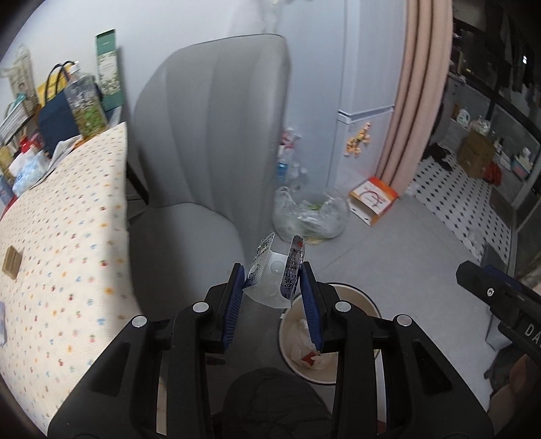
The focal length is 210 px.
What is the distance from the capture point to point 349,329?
0.062 m

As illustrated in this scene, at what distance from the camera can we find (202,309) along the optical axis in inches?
2.89

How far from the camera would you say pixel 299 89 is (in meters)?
0.817

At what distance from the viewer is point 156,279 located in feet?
1.460

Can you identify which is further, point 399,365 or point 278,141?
point 278,141

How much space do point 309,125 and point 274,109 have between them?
2.309 ft

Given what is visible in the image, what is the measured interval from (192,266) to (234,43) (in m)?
0.530

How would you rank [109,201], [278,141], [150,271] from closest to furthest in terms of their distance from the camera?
[109,201], [278,141], [150,271]

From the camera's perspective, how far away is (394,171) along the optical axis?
107.5cm

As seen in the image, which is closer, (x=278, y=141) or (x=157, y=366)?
(x=157, y=366)

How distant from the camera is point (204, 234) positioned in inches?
21.09

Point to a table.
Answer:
(64, 216)

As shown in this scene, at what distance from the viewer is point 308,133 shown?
0.935 m

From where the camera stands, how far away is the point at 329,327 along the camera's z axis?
6.8 centimetres

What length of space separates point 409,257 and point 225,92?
111.9 cm

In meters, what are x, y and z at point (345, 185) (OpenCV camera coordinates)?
(0.396, -0.162, 1.036)

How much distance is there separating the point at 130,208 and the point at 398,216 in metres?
1.545

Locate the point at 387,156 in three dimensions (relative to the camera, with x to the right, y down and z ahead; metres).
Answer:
(0.702, -0.359, 1.071)
